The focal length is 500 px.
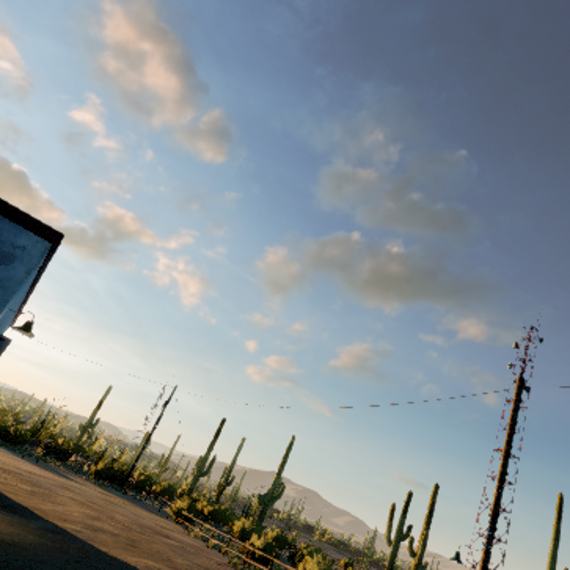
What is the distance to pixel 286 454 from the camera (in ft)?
157

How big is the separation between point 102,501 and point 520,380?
830 inches

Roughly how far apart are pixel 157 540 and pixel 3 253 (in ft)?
40.5

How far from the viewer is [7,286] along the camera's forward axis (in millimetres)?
10309

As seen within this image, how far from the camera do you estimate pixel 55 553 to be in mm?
9831

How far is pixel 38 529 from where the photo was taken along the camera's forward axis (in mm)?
11918

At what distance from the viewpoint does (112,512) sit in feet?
73.1

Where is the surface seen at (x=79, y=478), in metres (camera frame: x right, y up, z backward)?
(-13.87, -13.58, -38.86)

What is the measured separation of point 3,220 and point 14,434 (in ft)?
115

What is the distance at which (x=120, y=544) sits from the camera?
46.3ft

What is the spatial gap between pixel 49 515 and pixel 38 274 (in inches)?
256

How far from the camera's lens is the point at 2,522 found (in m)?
11.3

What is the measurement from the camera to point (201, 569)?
51.1ft

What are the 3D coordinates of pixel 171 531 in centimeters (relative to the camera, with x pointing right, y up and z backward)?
(-519, -1213, -2637)

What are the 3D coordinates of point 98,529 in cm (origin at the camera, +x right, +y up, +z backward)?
(-490, -672, -1509)

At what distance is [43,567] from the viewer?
847cm
